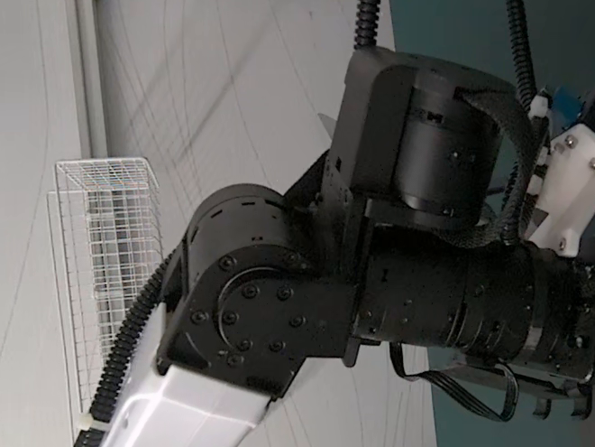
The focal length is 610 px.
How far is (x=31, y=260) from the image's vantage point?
805 millimetres

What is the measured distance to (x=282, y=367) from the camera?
257mm

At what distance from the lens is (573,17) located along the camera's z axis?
1.440 ft

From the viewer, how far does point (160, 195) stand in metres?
0.83

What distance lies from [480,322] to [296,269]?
0.296 feet

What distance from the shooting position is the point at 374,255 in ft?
0.88

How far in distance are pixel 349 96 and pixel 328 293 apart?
0.08m

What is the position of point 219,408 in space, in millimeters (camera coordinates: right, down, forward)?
(-31, 76, 265)

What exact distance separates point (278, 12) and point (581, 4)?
0.52 m

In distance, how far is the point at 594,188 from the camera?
286 millimetres

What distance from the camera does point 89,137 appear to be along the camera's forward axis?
819 mm

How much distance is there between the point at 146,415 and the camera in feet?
0.87

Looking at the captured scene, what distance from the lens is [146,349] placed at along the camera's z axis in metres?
0.29

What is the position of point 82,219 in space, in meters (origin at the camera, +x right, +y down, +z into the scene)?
(-0.248, 0.002, 0.796)

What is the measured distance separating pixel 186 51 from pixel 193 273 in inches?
25.84

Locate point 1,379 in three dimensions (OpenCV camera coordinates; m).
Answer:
(-0.343, 0.180, 0.780)

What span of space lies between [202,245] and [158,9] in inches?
26.48

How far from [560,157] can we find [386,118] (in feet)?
0.36
